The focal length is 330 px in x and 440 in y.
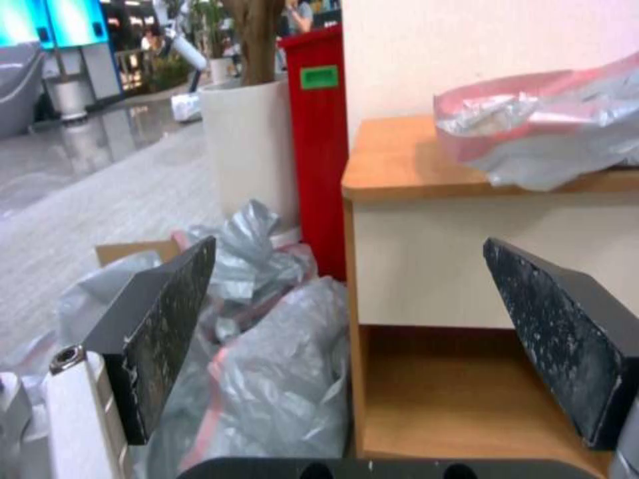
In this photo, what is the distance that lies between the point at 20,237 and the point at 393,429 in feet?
6.710

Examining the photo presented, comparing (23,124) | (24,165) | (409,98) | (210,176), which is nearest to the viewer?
(409,98)

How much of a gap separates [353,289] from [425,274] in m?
0.096

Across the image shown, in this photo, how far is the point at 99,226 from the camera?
1.701 meters

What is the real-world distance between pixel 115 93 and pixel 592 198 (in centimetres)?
697.3

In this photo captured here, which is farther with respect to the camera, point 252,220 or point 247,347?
point 252,220

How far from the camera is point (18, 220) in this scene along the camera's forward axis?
74.74 inches

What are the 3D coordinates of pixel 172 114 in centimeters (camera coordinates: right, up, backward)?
(-202.0, 126.2, -445.6)

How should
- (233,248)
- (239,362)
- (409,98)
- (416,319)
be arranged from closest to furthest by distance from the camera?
(416,319) < (239,362) < (409,98) < (233,248)

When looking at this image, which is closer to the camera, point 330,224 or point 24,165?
point 330,224

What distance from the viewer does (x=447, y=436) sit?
557mm

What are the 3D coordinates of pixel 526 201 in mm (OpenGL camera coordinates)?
(234, 31, -365)

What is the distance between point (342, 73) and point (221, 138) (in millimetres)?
412

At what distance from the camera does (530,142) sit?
0.894 feet

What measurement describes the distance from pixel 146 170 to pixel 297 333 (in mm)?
2317

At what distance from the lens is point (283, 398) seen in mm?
549

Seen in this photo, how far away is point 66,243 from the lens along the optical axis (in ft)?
5.178

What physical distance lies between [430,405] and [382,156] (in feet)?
1.216

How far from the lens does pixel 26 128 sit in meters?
4.255

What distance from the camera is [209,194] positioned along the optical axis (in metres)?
1.884

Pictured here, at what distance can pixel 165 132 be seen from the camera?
11.817 feet

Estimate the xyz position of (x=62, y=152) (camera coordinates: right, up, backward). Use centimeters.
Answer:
(-264.4, 65.8, -332.1)

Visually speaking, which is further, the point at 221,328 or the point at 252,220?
the point at 252,220
